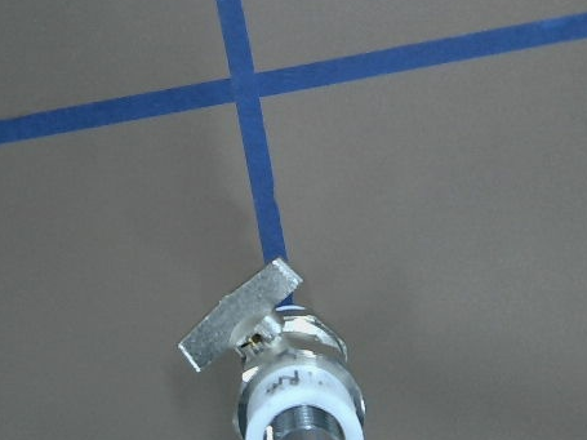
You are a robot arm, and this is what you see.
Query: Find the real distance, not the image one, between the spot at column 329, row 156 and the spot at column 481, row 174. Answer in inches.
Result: 2.5 in
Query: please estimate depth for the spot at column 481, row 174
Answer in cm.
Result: 24.9 cm
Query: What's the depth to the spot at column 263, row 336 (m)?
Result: 0.215 m
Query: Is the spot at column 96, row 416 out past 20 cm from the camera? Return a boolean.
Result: true
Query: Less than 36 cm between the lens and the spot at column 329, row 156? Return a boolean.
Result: true
